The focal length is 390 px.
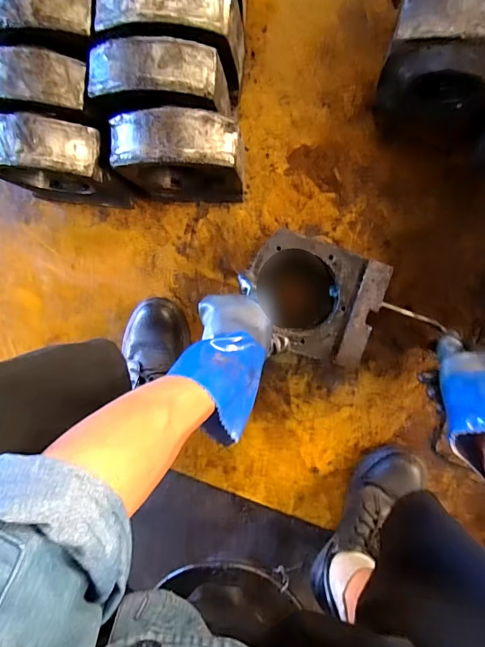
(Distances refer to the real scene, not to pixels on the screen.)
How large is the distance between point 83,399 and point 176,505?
0.357 meters

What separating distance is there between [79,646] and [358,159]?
0.656 m

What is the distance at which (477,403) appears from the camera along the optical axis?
440 mm

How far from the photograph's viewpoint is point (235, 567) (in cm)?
58.0

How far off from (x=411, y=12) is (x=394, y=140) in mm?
183

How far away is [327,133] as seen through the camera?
2.050 feet

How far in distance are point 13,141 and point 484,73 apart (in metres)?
0.563

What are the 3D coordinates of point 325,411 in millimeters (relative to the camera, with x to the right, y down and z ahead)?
(140, 148, 655)

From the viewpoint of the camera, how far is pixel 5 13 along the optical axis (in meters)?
0.472

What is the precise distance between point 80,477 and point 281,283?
0.441 metres

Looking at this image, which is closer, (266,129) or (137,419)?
(137,419)

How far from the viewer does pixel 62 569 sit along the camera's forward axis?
0.230m

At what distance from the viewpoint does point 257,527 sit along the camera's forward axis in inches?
26.86

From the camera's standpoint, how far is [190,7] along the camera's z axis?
1.479ft

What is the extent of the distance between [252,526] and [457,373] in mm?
431

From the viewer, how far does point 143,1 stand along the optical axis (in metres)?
0.449

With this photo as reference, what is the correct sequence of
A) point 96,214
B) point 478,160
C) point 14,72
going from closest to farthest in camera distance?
point 14,72 < point 478,160 < point 96,214

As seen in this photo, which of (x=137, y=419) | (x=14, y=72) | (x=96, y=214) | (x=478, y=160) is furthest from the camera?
(x=96, y=214)

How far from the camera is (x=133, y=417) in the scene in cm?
31.9

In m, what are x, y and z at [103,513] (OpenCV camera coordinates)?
(-0.086, 0.117, 0.241)

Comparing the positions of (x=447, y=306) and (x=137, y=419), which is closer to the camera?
(x=137, y=419)

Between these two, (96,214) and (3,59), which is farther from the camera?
(96,214)

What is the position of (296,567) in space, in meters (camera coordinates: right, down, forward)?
(0.091, 0.413, 0.663)
